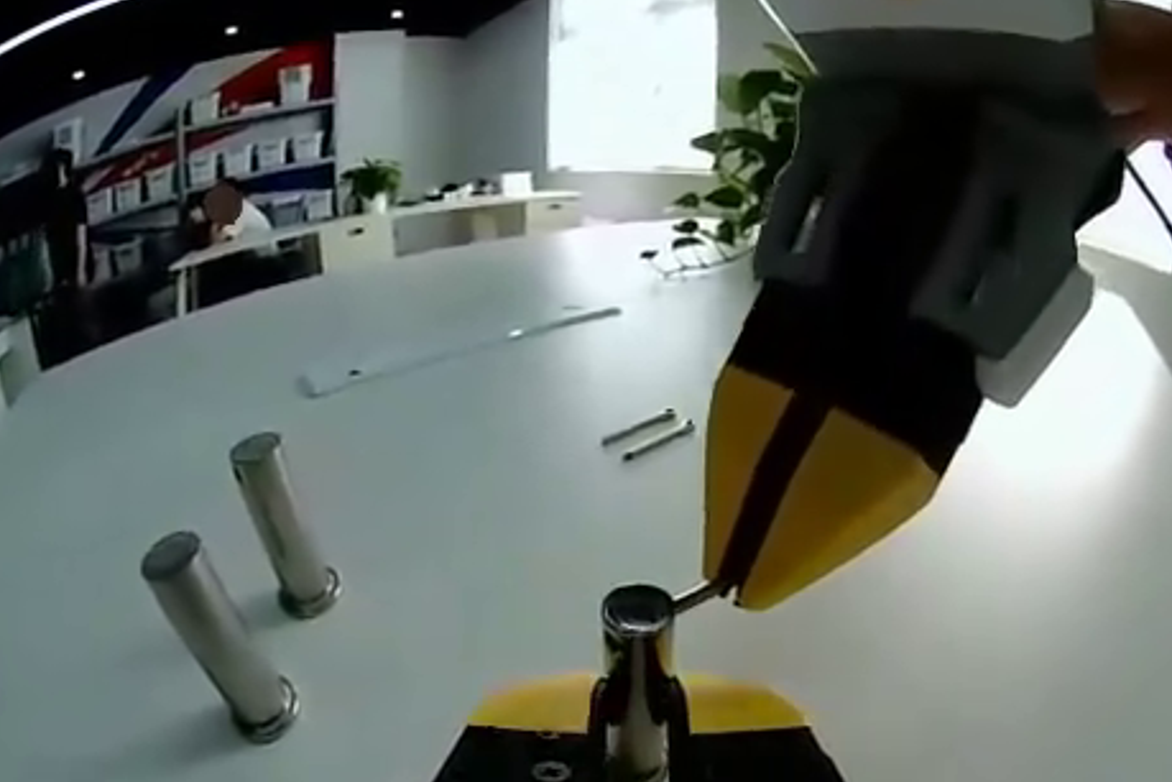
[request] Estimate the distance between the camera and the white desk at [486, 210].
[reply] approximately 346.8 centimetres
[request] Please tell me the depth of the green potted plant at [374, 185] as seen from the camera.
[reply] approximately 280.8 centimetres
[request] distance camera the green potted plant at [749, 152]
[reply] approximately 65.1 centimetres
